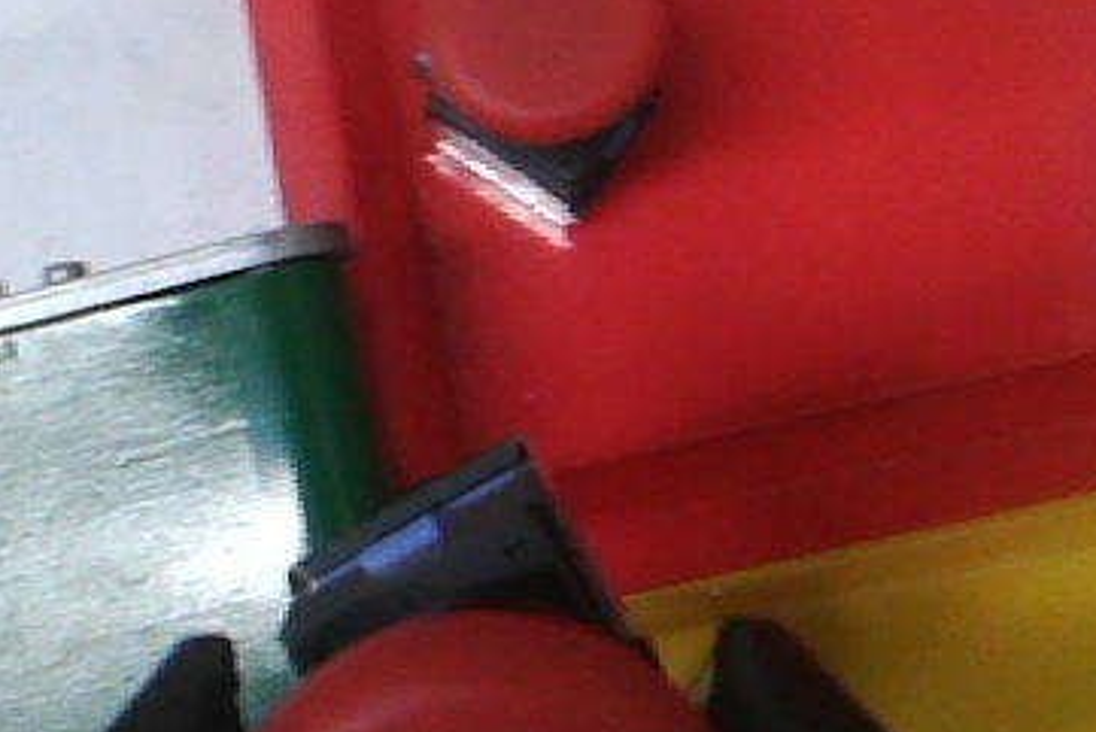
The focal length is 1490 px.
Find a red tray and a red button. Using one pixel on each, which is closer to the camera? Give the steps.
Red tray: pixel (1036, 189), depth ≈ 29.8 cm
Red button: pixel (551, 1), depth ≈ 23.0 cm
Comparison: 23.0 < 29.8
Closer to the camera: red button
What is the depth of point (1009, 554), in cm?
29.2
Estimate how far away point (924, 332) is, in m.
0.295
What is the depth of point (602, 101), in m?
0.230
